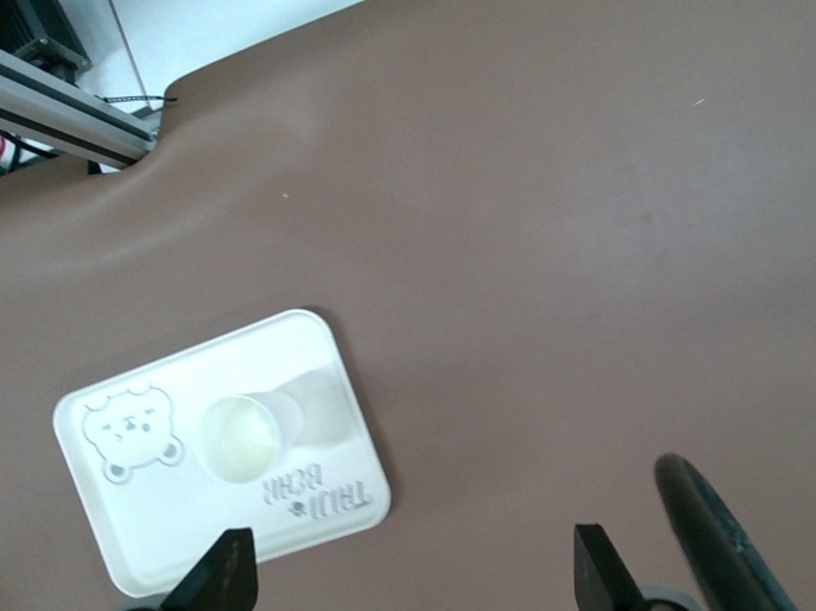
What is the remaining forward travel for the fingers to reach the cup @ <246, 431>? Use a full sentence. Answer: The approach-axis offset between the TCP and the cup @ <246, 431> is 34.6 cm.
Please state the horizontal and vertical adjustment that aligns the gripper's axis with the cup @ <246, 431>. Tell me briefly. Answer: It's 18.1 cm left and 7.1 cm down.
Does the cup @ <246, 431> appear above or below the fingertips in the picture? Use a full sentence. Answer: The cup @ <246, 431> appears above the fingertips in the picture.
